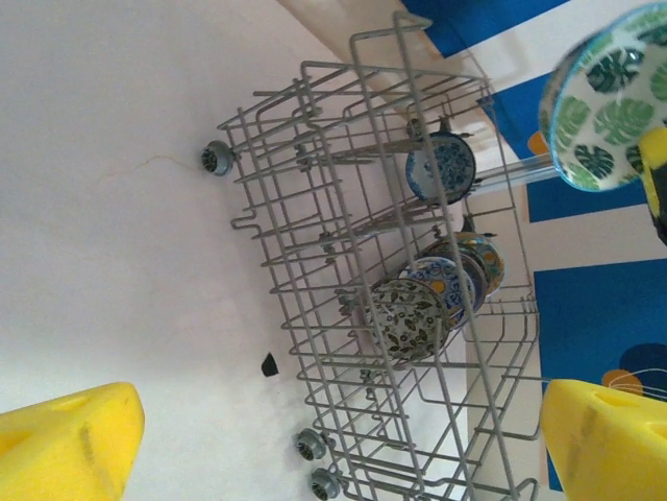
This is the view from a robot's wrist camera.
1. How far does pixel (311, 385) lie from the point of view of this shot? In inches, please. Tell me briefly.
The z-distance from the camera to pixel (311, 385) is 18.7 inches.
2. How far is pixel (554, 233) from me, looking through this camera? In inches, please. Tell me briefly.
Pixel (554, 233) lies at roughly 34.1 inches from the camera.
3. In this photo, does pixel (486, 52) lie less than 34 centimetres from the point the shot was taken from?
Nope
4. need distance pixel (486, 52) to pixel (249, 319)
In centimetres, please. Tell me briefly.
Taking depth into account, pixel (486, 52) and pixel (249, 319) are 53.8 centimetres apart.
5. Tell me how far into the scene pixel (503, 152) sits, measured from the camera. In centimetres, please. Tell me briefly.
The z-distance from the camera to pixel (503, 152) is 89.5 centimetres.
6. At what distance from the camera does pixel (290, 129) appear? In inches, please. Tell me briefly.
The camera is separated from pixel (290, 129) by 20.2 inches.
